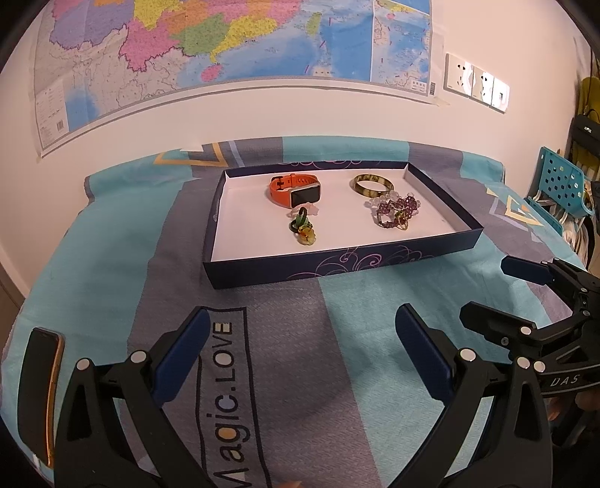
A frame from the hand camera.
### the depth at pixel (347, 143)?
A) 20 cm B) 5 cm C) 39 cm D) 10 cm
C

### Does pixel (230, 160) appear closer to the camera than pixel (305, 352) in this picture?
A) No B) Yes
A

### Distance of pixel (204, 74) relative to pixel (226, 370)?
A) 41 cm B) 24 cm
A

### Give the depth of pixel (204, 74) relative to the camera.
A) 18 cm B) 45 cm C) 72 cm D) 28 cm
D

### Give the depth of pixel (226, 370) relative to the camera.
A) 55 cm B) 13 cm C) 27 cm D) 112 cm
B

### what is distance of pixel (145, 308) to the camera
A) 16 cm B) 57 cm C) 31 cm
A

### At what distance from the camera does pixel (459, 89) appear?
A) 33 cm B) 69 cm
A

